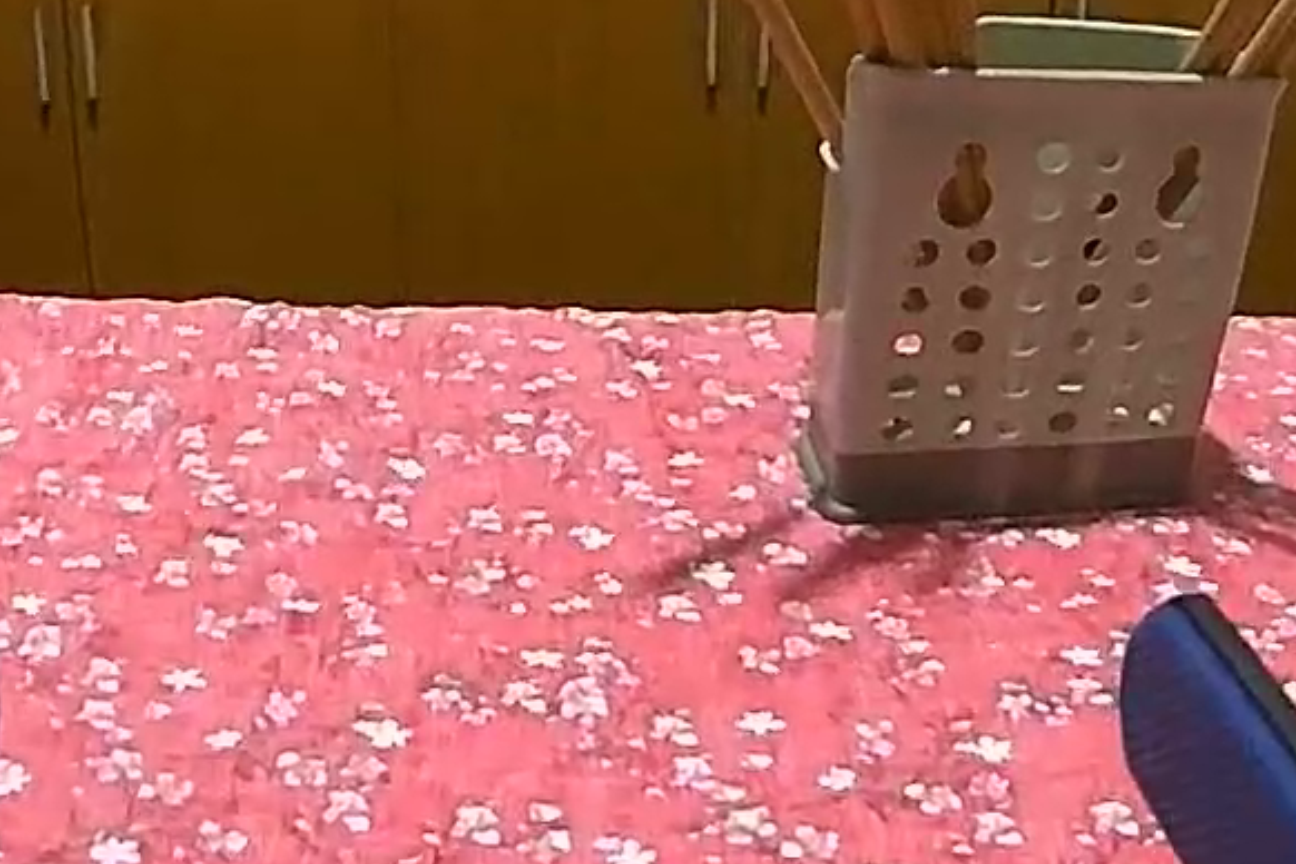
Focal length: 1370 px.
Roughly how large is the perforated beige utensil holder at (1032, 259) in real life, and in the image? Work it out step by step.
Real size ~ 15.5 cm
Opposite edges: (1019, 517), (1064, 22)
Size in the image = sqrt((1064 - 1019)**2 + (517 - 22)**2) = 497 px
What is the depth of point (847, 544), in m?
0.39
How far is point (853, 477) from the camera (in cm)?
40.2
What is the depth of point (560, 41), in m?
1.49
